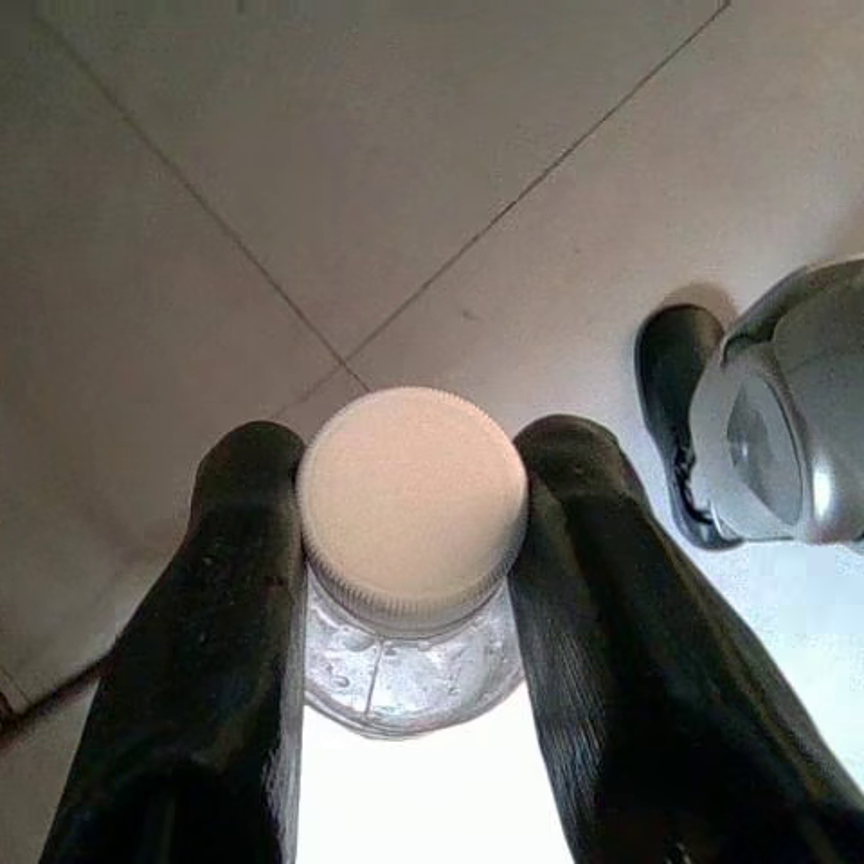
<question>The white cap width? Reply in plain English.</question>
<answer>Around 27 mm across.</answer>
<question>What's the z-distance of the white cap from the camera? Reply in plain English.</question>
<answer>That's 85 mm.</answer>
